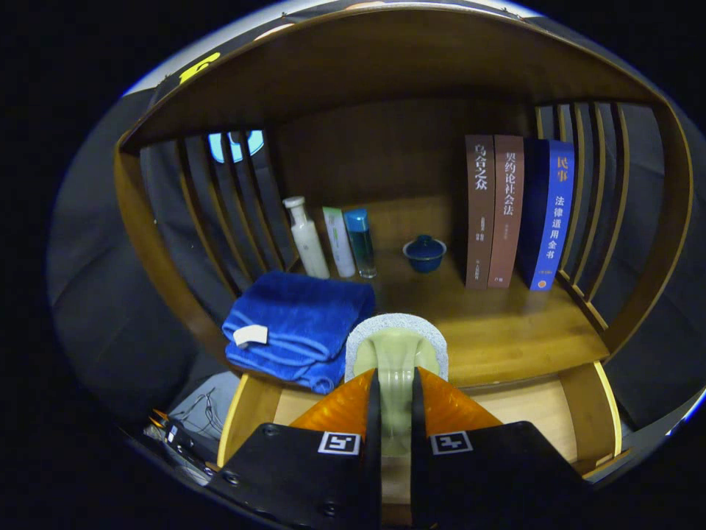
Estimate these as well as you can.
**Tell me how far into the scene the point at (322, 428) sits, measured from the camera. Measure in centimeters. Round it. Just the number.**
7

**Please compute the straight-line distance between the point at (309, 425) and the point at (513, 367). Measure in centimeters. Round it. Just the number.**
25

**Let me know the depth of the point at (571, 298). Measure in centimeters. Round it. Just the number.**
25

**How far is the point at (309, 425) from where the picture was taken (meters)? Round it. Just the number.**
0.07

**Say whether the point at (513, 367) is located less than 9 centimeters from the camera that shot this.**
nope

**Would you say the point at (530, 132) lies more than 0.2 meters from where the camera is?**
yep

